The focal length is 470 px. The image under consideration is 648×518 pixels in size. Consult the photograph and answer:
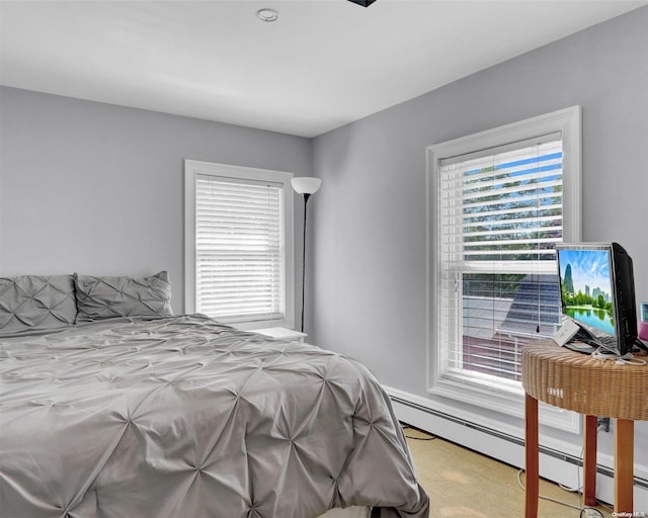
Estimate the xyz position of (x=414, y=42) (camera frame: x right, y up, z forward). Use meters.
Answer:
(0.52, 1.25, 2.71)

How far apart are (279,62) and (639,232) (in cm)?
225

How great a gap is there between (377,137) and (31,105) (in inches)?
103

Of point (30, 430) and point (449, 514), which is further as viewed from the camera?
point (449, 514)

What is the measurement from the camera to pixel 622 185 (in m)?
2.38

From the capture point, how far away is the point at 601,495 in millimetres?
2383

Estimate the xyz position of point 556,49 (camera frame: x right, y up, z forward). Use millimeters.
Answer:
(1320, 1194, 2672)

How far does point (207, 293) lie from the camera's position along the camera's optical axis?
414 cm

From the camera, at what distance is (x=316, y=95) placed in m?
3.57

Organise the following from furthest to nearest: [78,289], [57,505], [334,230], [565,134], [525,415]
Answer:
[334,230], [78,289], [565,134], [525,415], [57,505]

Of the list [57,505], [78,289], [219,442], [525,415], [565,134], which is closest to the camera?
[57,505]

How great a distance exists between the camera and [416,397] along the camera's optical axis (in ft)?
11.7

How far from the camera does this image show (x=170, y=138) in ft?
13.0

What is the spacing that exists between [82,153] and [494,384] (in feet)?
11.1

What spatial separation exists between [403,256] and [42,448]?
2.88 meters

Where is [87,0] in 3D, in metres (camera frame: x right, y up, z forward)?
(-1.15, 1.26, 2.28)

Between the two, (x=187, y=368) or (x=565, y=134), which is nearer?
(x=187, y=368)

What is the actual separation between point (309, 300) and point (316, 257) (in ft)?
1.45

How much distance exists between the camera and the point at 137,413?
137 centimetres

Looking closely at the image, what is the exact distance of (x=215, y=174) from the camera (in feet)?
13.6

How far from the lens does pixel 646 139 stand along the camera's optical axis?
2289 millimetres

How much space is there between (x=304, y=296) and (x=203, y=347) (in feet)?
8.08

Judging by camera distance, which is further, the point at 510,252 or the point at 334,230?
the point at 334,230
